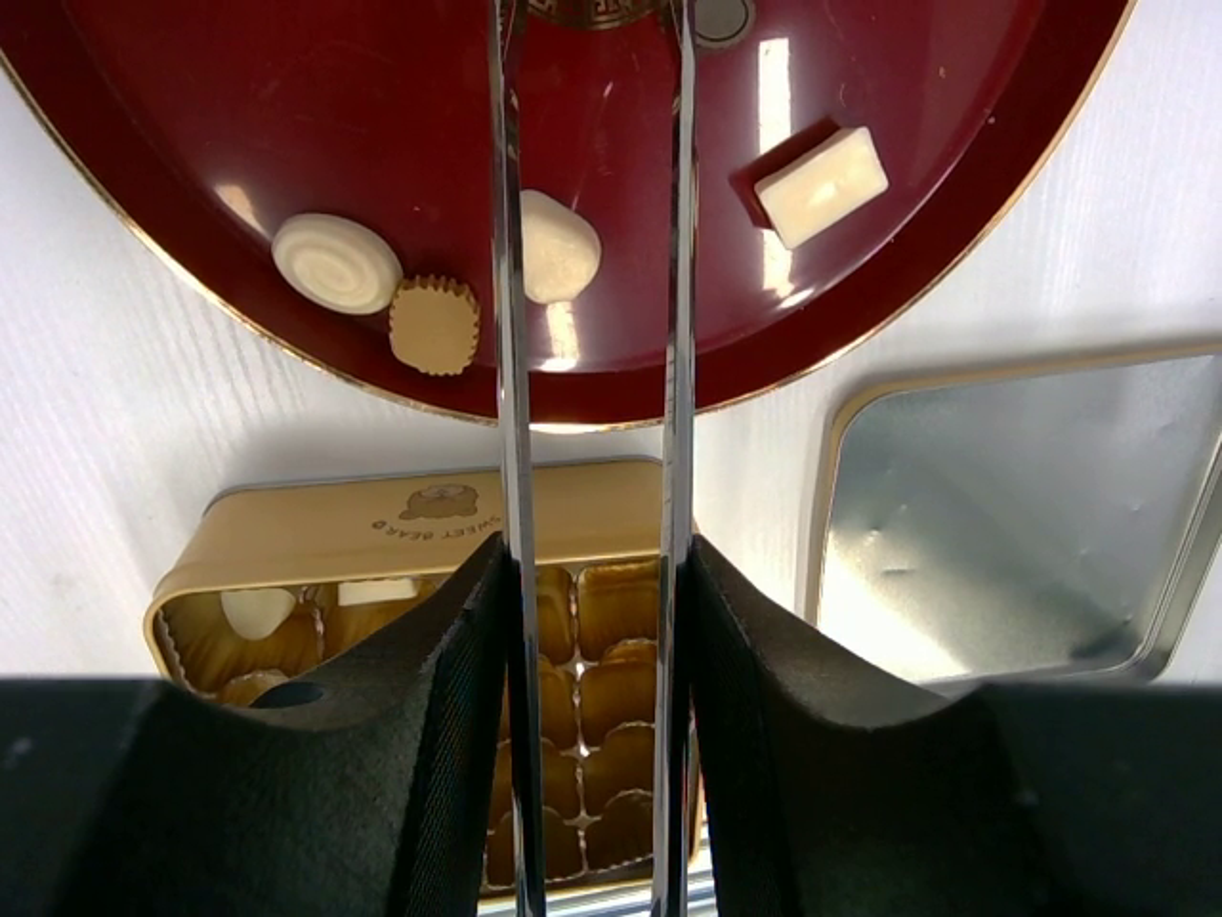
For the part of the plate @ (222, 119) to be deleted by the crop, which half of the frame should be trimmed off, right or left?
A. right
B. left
B
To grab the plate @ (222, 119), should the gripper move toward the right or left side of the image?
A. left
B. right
A
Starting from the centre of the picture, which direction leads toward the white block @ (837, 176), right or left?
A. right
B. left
A
